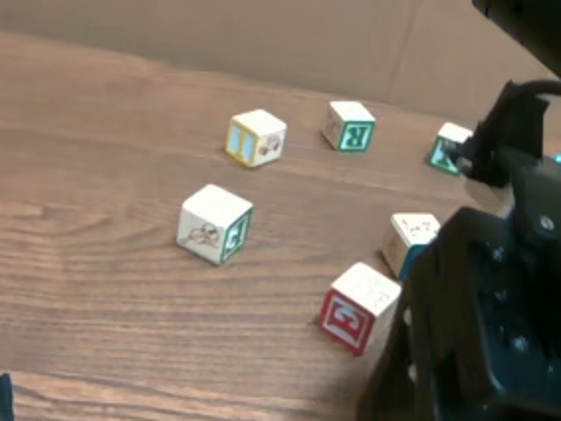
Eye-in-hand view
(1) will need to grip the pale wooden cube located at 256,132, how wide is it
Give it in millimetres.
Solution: ~42 mm
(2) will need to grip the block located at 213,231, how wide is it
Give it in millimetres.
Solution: ~39 mm
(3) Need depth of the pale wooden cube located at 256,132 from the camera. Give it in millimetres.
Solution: ~458 mm
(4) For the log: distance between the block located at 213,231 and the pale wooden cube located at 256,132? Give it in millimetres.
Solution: ~117 mm
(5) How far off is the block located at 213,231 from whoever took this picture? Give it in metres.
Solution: ~0.361 m
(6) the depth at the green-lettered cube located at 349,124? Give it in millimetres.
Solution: ~513 mm
